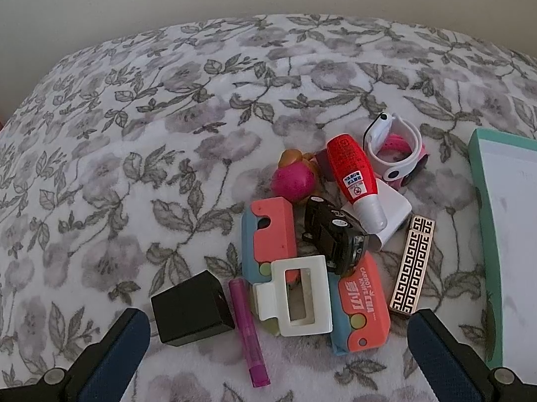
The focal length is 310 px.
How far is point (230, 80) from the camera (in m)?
0.360
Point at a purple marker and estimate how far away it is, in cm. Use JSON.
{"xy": [237, 287], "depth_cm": 21.4}
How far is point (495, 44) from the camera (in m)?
0.352
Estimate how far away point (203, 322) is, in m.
0.195
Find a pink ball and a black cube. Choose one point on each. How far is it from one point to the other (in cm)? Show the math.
Pink ball: pixel (293, 181), depth ≈ 23.6 cm
Black cube: pixel (191, 311), depth ≈ 20.0 cm
Gap in the image plane ≈ 11.8 cm
Depth gap = 23.6 - 20.0 = 3.6 cm
Total distance = sqrt(gap in the image plane^2 + depth gap^2) = sqrt(11.8^2 + 3.6^2) = 12.3 cm
